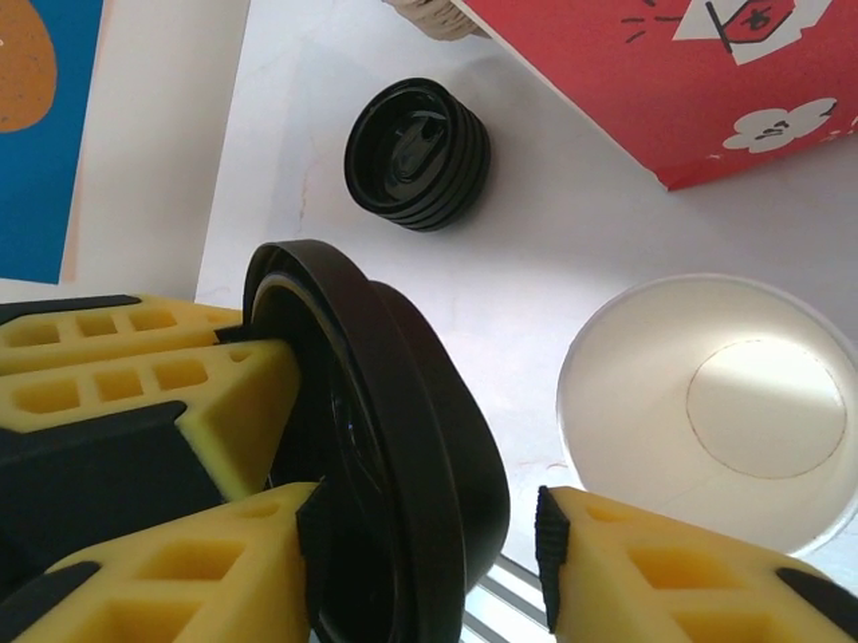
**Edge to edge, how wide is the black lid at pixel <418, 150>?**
Roughly 9.8 centimetres.

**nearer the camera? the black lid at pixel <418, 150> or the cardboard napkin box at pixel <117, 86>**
The black lid.

